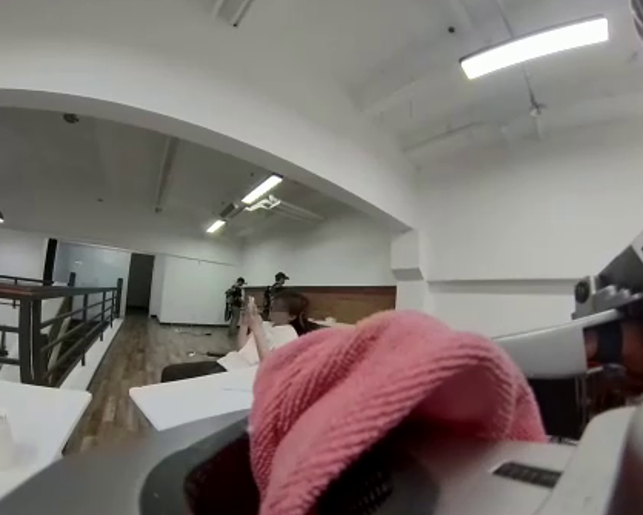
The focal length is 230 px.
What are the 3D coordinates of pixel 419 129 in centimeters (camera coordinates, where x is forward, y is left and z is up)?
(275.1, -125.2, 160.6)

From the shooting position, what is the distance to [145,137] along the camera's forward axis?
2698 mm

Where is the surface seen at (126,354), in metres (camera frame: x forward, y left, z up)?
(2.344, 2.710, -1.322)

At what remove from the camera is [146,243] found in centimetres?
434.0

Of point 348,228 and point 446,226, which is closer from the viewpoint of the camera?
point 446,226

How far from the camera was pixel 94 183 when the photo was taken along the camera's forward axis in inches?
134.96

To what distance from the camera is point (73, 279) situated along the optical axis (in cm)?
331.9

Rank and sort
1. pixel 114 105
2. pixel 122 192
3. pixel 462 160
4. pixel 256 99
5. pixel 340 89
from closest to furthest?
1. pixel 114 105
2. pixel 256 99
3. pixel 340 89
4. pixel 462 160
5. pixel 122 192

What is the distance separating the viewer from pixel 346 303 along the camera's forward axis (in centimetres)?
391.4

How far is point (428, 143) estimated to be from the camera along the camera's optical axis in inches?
106.83

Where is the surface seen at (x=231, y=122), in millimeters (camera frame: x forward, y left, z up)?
(1403, 570, 940)

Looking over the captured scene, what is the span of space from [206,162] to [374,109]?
271.5 centimetres

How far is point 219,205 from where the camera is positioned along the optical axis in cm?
502.2

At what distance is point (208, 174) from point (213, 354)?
3201 millimetres

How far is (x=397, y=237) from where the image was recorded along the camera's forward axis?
10.139 ft

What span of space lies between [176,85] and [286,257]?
4.11m

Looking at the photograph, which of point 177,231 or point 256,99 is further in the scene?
point 177,231

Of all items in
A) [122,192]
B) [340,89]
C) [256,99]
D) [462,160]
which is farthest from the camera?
[122,192]

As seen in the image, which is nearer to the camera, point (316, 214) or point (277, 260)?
point (316, 214)

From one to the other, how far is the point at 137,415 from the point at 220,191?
4.27 m

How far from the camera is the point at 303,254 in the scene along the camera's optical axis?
4.76 m

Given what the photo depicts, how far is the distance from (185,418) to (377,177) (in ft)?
8.52

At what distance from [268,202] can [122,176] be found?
10.146 ft
